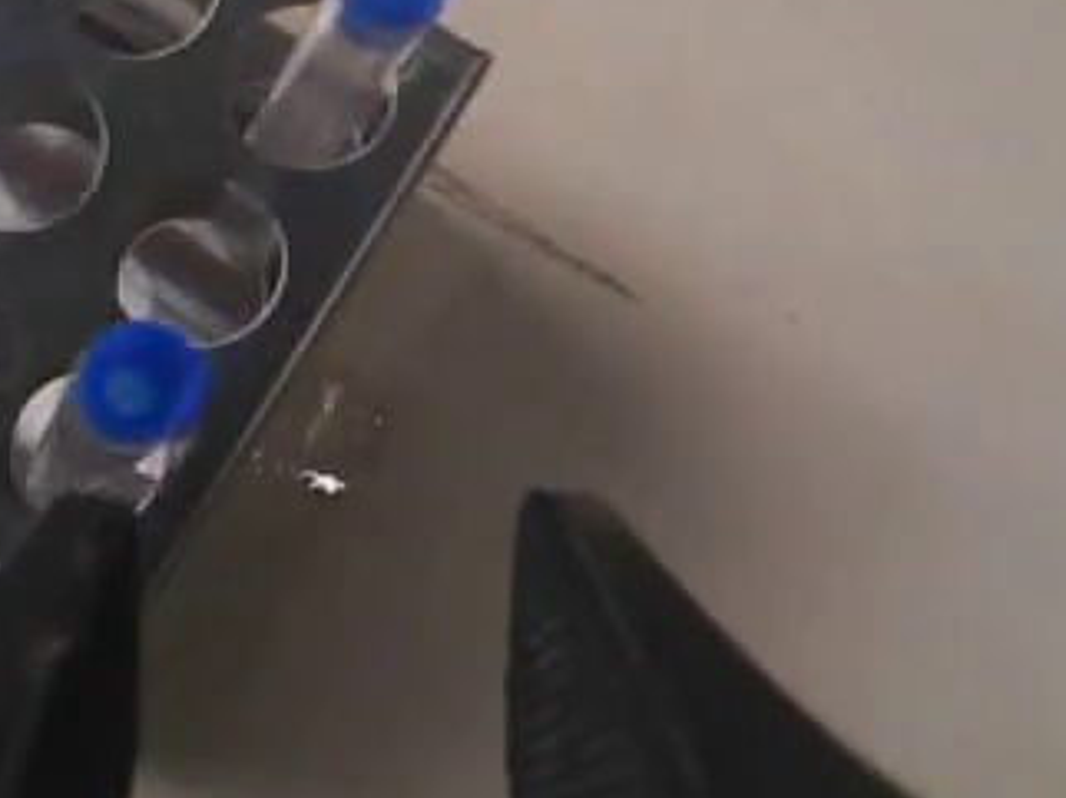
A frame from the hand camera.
(1) If the blue-capped tube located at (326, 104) were picked up and set down at the blue cap located at (140, 379), which way would it have moved across the image: left or right?
Solution: left
(2) To head to the blue cap located at (140, 379), should the blue-capped tube move down or up in the image?
Solution: down
